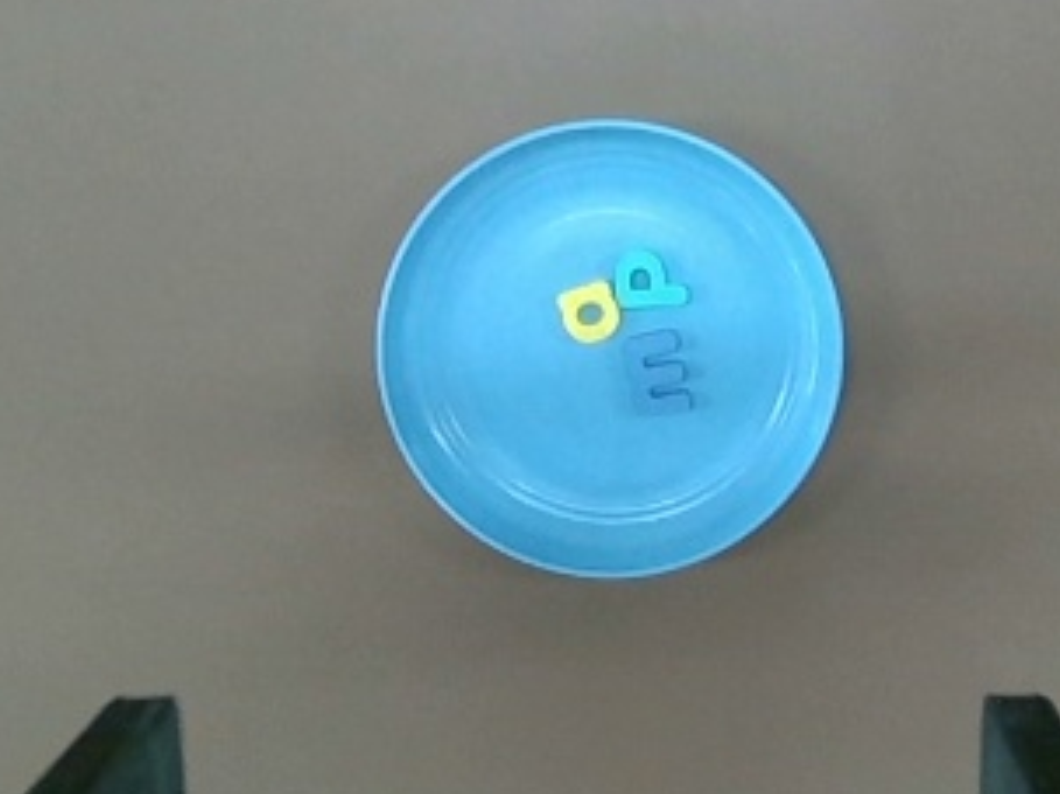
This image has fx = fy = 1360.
width of the blue plate @ (610, 355): 8 inches
camera-to-blue plate @ (610, 355) distance: 23 inches
